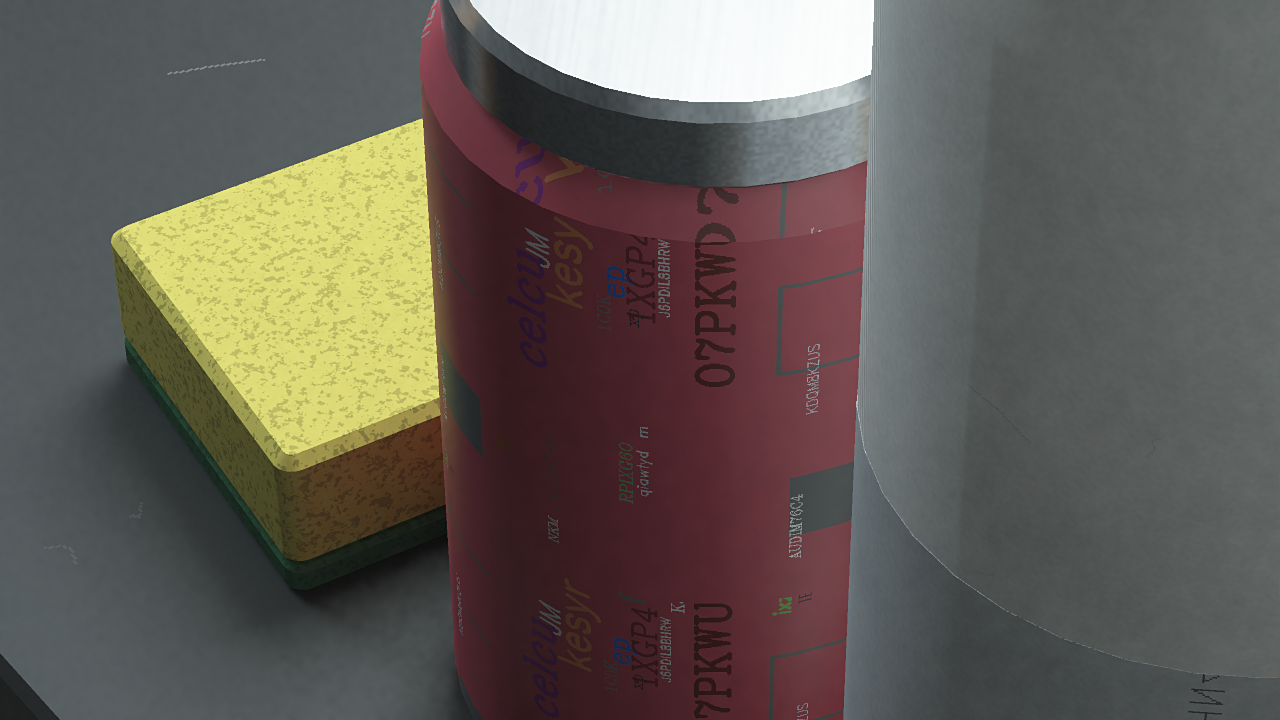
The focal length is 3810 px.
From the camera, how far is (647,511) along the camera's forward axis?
0.554 meters

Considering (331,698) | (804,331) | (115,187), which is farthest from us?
(115,187)

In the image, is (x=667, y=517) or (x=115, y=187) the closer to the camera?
(x=667, y=517)

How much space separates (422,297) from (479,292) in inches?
4.47

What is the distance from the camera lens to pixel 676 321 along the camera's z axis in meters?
0.528

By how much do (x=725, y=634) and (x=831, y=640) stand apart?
0.057 ft

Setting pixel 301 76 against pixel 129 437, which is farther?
pixel 301 76

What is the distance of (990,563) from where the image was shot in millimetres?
429

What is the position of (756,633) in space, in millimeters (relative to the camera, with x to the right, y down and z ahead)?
(17, 41, 570)

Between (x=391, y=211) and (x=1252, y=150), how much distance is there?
0.321 meters

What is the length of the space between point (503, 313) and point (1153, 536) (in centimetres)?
15.4

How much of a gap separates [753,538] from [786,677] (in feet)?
0.103

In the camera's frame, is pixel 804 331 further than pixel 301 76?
No

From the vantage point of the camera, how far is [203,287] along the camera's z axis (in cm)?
66.2

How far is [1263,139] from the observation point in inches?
14.65

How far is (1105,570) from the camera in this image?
41.8 centimetres

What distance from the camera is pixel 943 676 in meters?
0.447

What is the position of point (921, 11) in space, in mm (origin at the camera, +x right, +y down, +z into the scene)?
(29, -36, 394)

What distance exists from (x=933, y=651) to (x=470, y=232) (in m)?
0.122

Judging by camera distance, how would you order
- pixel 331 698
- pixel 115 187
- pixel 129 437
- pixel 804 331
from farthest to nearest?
pixel 115 187 > pixel 129 437 > pixel 331 698 > pixel 804 331

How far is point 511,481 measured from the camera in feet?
1.858

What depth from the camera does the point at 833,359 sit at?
53.6 centimetres

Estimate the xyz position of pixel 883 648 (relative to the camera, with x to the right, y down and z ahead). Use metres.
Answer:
(0.029, 0.035, 0.460)
